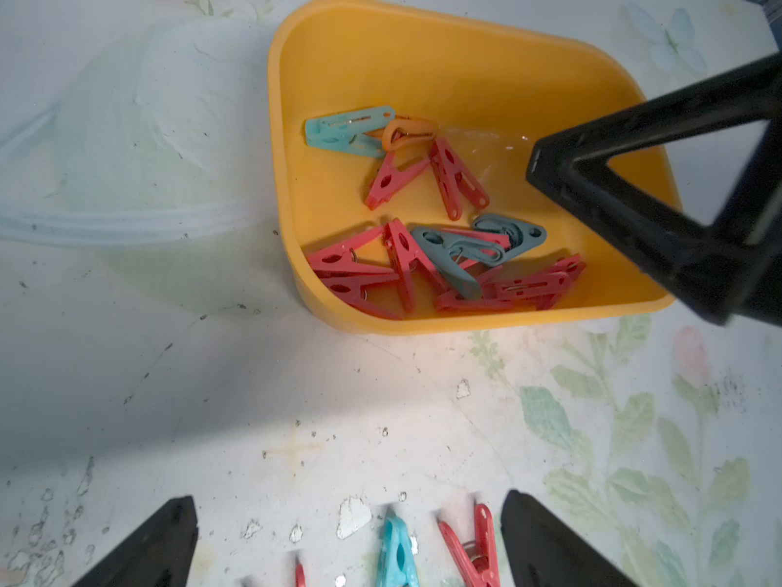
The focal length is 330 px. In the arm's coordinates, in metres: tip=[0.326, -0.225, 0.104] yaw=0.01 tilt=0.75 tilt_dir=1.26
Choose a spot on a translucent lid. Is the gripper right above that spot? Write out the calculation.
Translucent lid: at (93, 223)
Where the gripper would land: (301, 450)
Error right in the image ≈ -0.116 m
Error up in the image ≈ 0.112 m
Image right, in the arm's axes = (cos(yaw), sin(yaw)) = (cos(0.01), sin(0.01)) = (1.000, 0.010)
Image up, in the arm's axes = (-sin(yaw), cos(yaw)) = (-0.010, 1.000)
Move = error right · image right + error up · image up = -0.116 · (1.000, 0.010) + 0.112 · (-0.010, 1.000) = (-0.117, 0.111) m
New position = tip + move = (0.326, -0.225) + (-0.117, 0.111) = (0.209, -0.114) m
Distance to move = √((-0.117)² + 0.111²) = 0.161 m
Lined up (within 0.02 m)? 0.161 ≥ 0.02, so no
